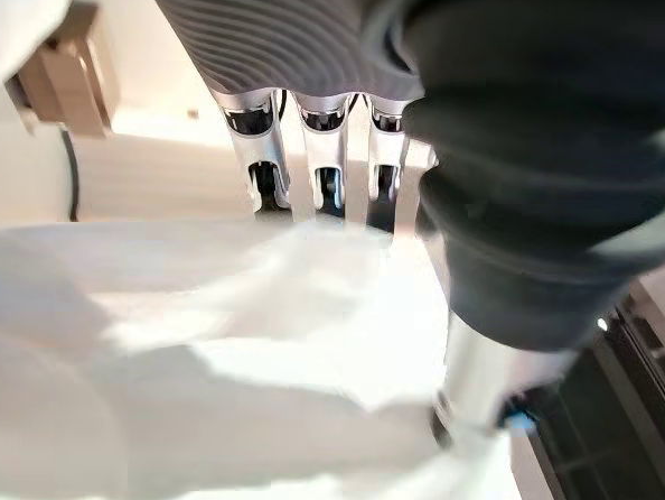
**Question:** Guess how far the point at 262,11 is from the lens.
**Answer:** 3.0 inches.

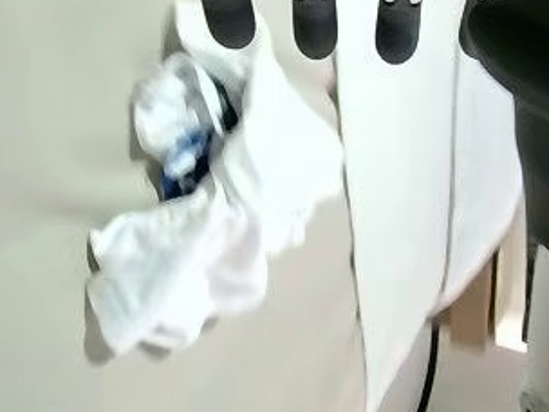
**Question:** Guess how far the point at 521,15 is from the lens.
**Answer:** 2.3 inches.

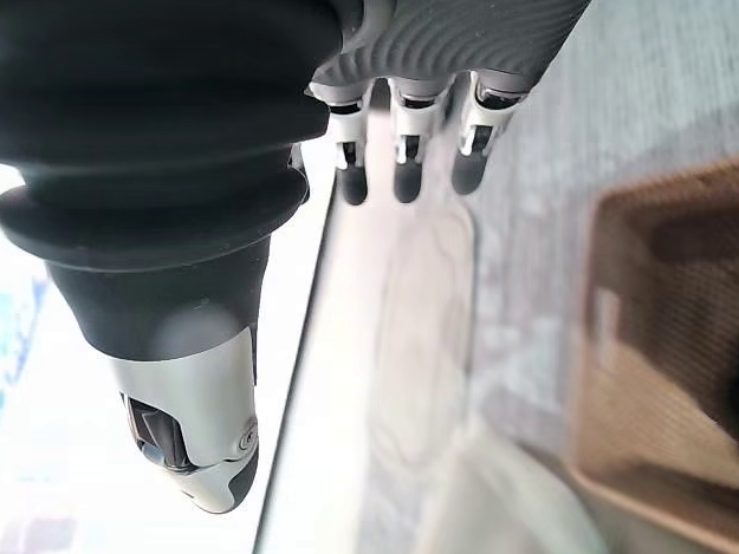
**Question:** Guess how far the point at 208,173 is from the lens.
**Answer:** 2.0 inches.

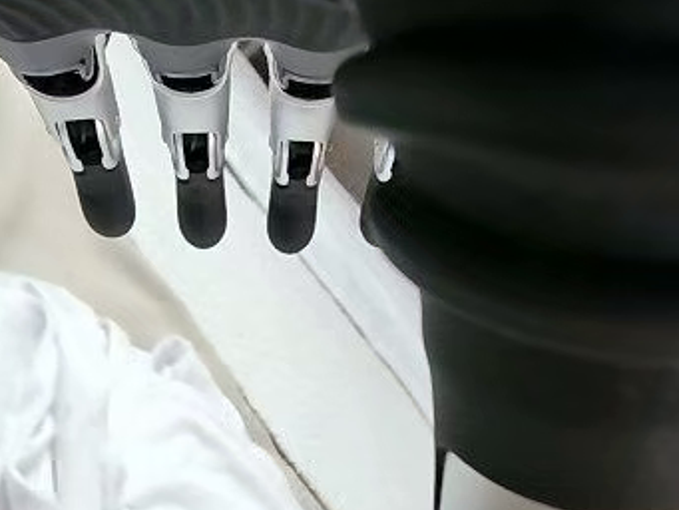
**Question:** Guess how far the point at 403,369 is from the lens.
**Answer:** 31.5 inches.

